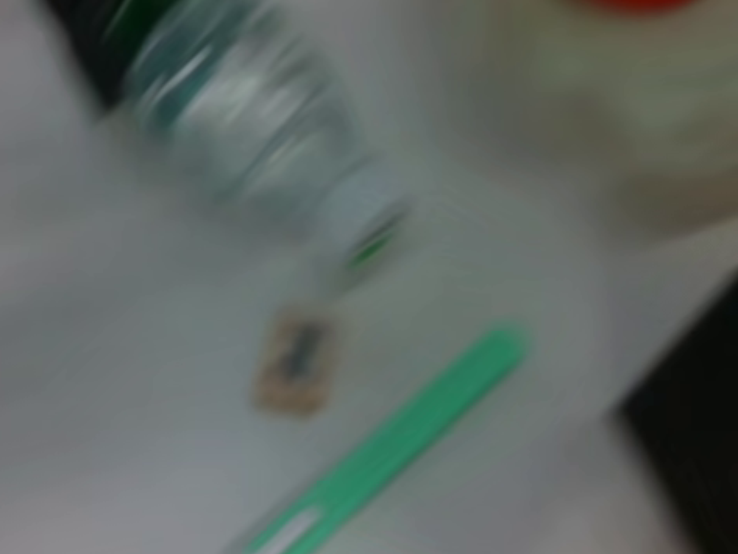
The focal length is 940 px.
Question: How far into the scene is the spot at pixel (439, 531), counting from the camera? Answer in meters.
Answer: The depth is 0.307m.

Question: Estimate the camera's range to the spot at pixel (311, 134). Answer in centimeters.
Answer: Its depth is about 31.6cm.

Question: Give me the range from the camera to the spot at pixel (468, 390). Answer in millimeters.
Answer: 322mm or so.

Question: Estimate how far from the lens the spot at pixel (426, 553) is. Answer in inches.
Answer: 12.0in, roughly.

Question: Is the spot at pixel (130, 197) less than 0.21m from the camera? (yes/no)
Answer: no

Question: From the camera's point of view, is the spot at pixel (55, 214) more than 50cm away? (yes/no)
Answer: no

